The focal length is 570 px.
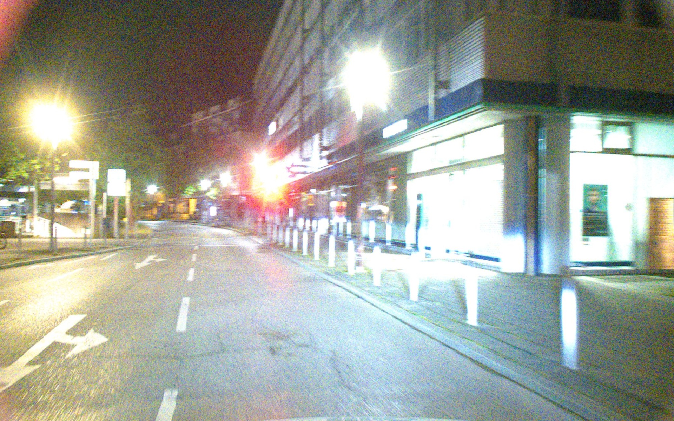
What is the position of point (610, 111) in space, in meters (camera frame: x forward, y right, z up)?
(12.26, 5.79, 1.96)

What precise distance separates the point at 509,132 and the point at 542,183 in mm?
1526

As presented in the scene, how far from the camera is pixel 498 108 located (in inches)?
464

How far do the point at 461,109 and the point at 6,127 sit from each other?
19.4 meters

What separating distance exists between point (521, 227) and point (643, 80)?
4100 mm

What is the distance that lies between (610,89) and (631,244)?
361 cm

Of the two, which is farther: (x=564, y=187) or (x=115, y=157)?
(x=115, y=157)

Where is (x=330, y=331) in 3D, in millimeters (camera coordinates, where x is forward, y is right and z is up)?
(7369, -157, -1536)

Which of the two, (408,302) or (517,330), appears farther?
(408,302)

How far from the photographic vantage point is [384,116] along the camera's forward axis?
18.3 metres

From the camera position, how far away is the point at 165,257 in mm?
19414

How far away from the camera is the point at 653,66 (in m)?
12.6

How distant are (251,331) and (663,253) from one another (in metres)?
10.6

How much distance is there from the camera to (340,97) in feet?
85.6

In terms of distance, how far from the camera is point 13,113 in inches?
975

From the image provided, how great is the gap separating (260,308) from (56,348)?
10.8 ft

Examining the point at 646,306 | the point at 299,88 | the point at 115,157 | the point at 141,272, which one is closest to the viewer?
the point at 646,306

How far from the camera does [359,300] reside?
9.76m

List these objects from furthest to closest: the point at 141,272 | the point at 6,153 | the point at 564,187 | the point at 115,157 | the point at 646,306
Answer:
1. the point at 115,157
2. the point at 6,153
3. the point at 141,272
4. the point at 564,187
5. the point at 646,306

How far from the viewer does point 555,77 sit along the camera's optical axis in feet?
39.6

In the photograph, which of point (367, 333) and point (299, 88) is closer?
point (367, 333)

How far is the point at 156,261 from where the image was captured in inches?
705

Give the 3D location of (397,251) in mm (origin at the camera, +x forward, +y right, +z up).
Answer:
(20469, 1984, -1538)
